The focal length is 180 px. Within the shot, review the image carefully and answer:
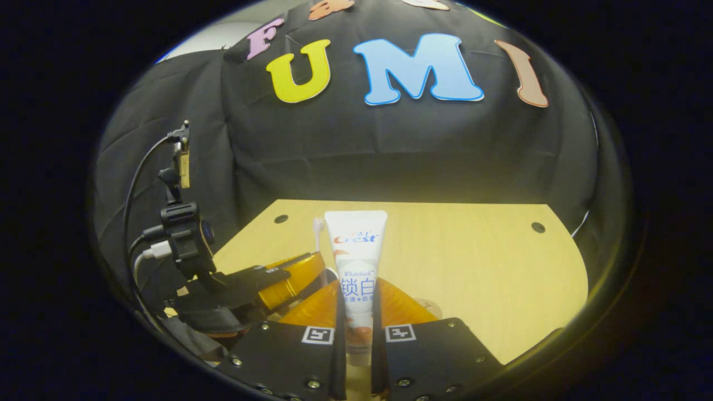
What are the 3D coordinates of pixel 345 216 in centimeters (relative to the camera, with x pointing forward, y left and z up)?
(11.6, 0.8, -0.8)

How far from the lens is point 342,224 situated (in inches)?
4.48

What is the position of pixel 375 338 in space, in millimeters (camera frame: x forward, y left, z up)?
(64, -9, -73)

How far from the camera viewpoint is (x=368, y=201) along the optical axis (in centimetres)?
63.1

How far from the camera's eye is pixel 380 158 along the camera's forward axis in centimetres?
59.0

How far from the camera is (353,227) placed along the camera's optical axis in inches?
4.48

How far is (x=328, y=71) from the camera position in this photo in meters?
0.473

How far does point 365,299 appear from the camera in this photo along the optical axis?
117mm

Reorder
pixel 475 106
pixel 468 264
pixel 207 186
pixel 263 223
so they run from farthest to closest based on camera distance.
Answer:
pixel 207 186, pixel 263 223, pixel 475 106, pixel 468 264

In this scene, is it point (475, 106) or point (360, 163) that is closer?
point (475, 106)

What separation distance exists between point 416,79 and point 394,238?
1.736 feet

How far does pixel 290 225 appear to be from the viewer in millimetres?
540

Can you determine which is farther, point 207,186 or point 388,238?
point 207,186

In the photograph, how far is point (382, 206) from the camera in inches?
23.54

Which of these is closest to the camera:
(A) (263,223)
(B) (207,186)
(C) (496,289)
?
(C) (496,289)

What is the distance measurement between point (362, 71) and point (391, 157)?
364 millimetres

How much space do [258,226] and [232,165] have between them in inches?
21.56

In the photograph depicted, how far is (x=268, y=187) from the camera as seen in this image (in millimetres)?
834

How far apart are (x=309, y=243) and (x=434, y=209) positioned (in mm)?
393

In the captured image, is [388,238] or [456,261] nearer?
[456,261]

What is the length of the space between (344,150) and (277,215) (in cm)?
36.3

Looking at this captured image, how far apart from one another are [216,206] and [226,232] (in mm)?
178

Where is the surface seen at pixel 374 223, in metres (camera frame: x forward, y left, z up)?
(0.114, -0.010, -0.013)
